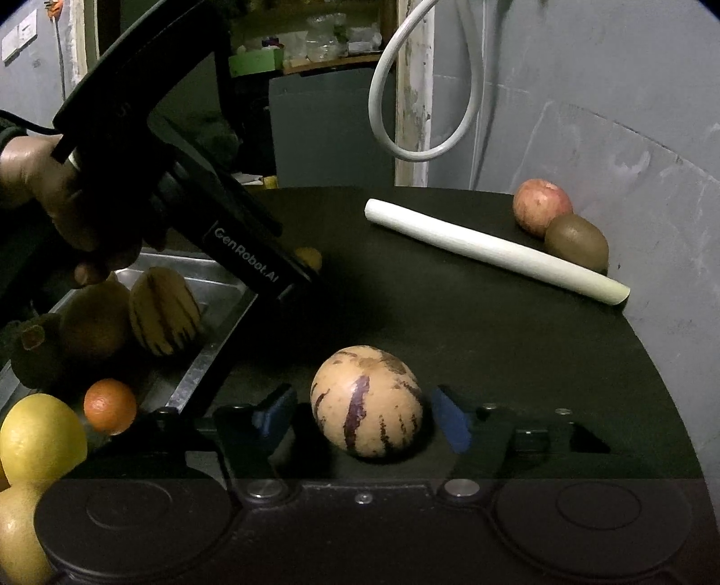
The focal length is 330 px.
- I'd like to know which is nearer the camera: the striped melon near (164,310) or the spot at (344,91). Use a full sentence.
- Checking the striped melon near (164,310) against the spot at (344,91), the one with less depth is the striped melon near (164,310).
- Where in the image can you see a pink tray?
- This image doesn't seem to have a pink tray in it.
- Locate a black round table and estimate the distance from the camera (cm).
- (495,342), 20.6 cm
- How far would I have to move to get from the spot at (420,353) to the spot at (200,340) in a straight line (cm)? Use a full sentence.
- distance from the spot at (420,353) to the spot at (200,340) is roughly 14.5 cm
